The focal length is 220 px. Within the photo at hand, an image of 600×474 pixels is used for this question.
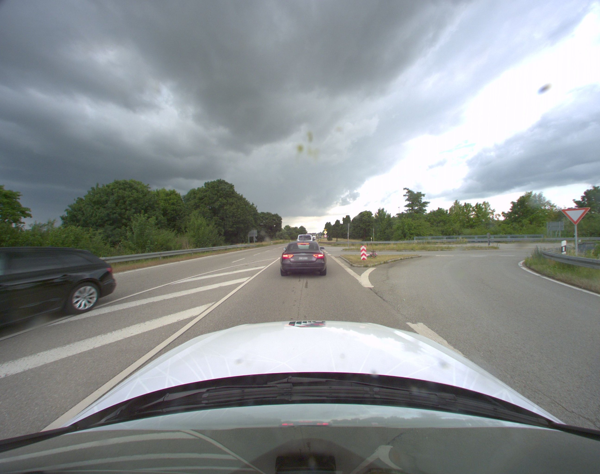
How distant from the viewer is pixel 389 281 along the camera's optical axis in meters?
7.46

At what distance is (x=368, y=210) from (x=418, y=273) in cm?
5898

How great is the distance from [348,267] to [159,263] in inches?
450

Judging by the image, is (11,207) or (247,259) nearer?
(247,259)

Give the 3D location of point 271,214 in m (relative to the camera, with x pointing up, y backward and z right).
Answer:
(6.75, -72.56, -10.70)

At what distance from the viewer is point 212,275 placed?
946cm

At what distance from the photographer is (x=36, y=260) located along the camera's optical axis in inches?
168

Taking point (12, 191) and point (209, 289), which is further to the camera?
point (12, 191)

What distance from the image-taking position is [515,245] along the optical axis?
2792cm

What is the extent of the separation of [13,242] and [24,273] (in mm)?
8389

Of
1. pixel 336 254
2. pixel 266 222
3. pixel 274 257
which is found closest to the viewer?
pixel 274 257

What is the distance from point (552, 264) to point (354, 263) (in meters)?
8.33

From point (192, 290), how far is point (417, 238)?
3516 centimetres

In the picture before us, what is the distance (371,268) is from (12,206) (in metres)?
37.1

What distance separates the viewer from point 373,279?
791 centimetres

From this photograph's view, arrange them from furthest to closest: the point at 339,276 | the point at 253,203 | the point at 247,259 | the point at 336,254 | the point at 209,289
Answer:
the point at 253,203 → the point at 336,254 → the point at 247,259 → the point at 339,276 → the point at 209,289

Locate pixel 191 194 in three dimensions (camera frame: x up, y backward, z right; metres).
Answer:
(7.60, -41.94, -21.07)

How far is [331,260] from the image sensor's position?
14820 mm

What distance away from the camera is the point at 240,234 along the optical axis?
4698cm

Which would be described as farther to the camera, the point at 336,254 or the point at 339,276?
the point at 336,254

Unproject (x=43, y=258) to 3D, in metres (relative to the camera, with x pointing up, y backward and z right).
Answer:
(-0.44, -4.35, -5.06)

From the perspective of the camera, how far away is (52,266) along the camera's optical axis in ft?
14.7

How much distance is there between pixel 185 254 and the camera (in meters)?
17.9
